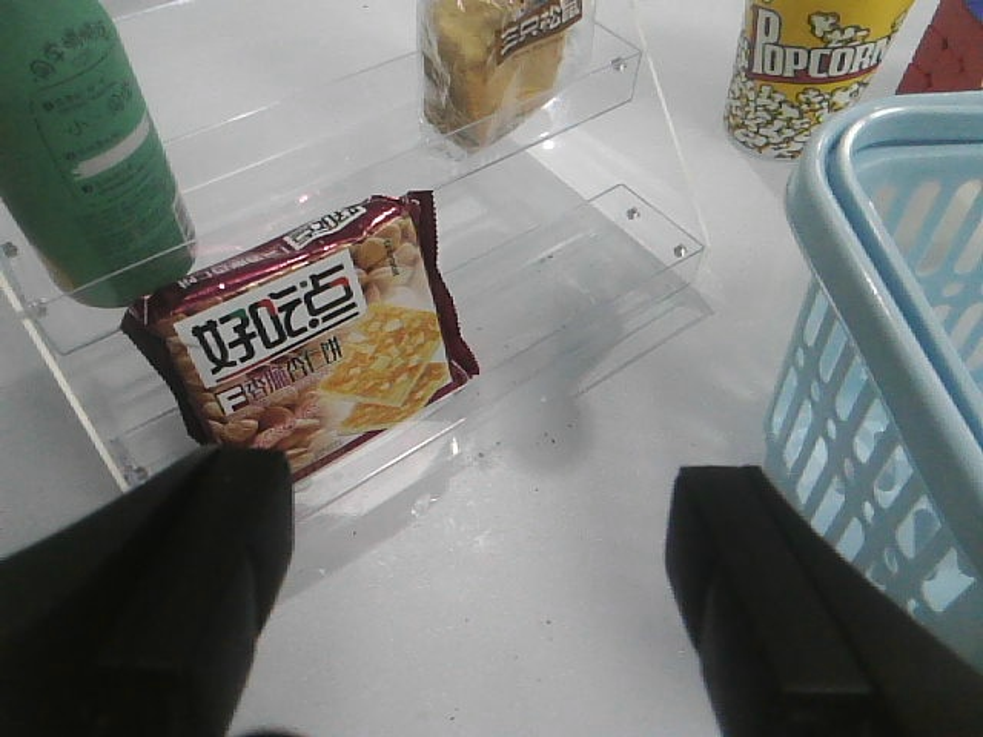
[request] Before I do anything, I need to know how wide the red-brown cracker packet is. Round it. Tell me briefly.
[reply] roughly 14 cm
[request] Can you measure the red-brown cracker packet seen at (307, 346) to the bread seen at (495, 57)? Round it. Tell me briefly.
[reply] I get 17 cm.
